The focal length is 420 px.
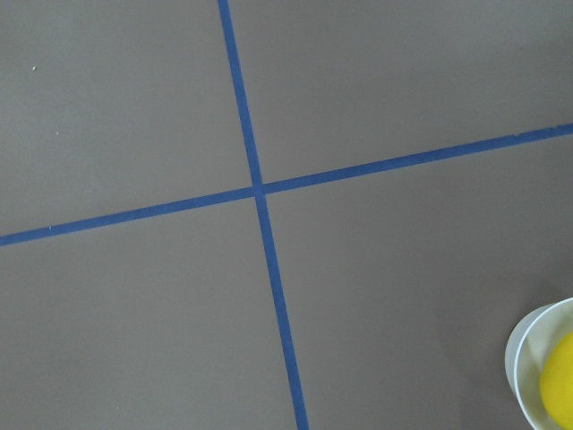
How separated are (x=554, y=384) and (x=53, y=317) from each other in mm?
432

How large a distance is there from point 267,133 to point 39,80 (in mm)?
238

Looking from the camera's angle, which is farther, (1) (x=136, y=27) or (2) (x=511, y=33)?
(1) (x=136, y=27)

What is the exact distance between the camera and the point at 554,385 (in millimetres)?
310

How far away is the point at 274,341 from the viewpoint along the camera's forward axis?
0.370 metres

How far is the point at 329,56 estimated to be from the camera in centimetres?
38.7

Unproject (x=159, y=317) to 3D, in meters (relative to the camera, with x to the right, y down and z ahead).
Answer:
(-0.117, 0.093, 0.382)

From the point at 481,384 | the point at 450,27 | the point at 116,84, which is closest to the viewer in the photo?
the point at 481,384

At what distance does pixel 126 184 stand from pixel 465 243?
0.314 meters

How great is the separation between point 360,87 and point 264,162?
0.366 ft

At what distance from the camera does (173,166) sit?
0.393 metres

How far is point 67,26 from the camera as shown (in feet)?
1.366

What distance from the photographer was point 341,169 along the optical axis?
377 millimetres

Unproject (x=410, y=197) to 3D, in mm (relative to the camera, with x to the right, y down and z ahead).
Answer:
(110, -17, 369)

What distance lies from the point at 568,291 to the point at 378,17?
29.4 centimetres

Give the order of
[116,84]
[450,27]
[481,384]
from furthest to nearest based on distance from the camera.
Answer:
1. [116,84]
2. [450,27]
3. [481,384]

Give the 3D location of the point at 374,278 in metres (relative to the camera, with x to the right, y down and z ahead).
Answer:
(0.078, 0.054, 0.366)

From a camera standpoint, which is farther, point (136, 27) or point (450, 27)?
point (136, 27)

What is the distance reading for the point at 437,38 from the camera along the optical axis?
378 millimetres

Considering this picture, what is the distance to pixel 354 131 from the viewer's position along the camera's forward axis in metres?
0.379

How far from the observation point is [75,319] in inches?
15.36

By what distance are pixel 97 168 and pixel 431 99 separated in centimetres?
32.0

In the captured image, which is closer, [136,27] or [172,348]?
[172,348]
